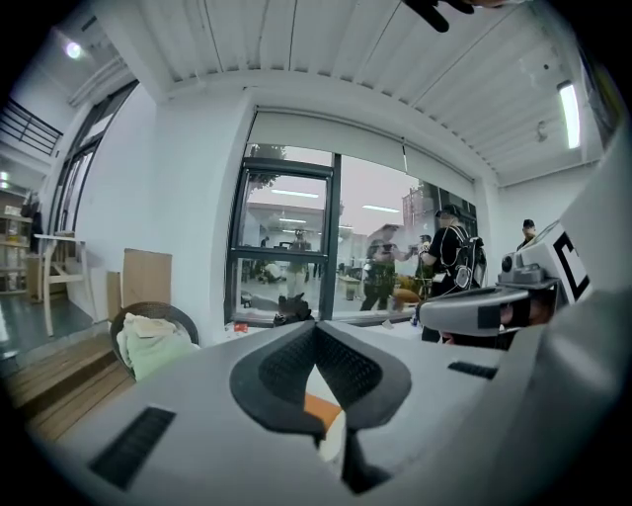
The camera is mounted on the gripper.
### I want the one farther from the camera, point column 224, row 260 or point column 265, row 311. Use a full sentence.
When point column 224, row 260 and point column 265, row 311 are compared by camera distance, the farther is point column 265, row 311.

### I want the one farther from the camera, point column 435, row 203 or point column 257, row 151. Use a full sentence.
When point column 435, row 203 and point column 257, row 151 are compared by camera distance, the farther is point column 435, row 203.

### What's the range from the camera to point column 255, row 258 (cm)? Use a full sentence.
The image puts point column 255, row 258 at a depth of 125 cm.

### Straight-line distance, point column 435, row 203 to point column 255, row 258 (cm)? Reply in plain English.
Straight-line distance, point column 435, row 203 to point column 255, row 258: 238 cm.

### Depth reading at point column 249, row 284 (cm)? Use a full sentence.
From where the picture was taken, point column 249, row 284 is about 135 cm away.

